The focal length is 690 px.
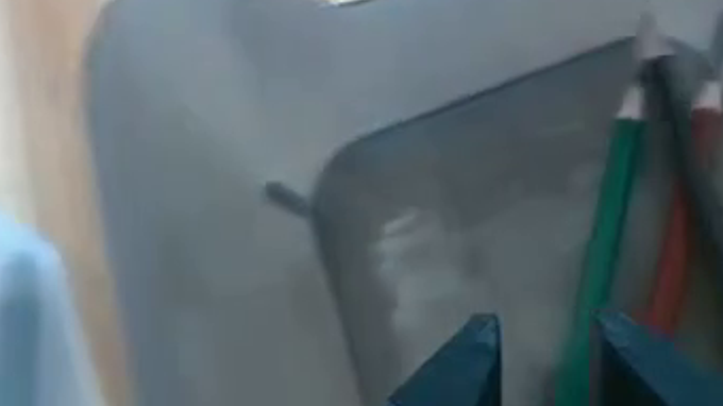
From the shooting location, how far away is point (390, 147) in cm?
20.8

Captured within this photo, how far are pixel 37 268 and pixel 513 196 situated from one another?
15.2 centimetres

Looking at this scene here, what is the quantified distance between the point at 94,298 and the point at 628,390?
184 millimetres

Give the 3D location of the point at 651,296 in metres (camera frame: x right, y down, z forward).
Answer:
(0.076, 0.025, 0.170)

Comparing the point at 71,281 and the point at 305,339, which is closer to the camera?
the point at 305,339

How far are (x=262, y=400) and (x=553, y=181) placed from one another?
0.103 metres

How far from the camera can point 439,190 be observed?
0.200 metres

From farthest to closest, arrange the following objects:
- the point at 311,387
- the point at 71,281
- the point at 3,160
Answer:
the point at 3,160
the point at 71,281
the point at 311,387

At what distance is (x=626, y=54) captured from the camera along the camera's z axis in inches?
7.61

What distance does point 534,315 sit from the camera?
181 mm

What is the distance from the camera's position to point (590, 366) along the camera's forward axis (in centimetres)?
16.9

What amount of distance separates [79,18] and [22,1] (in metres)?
0.026

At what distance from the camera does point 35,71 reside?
26.2cm

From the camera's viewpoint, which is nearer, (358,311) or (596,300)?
(596,300)

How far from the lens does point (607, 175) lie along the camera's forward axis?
0.183 m

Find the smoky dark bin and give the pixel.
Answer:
(194, 109)

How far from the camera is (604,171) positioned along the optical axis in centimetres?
18.4

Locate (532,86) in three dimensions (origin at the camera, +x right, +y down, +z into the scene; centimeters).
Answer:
(5.1, -3.5, 20.0)
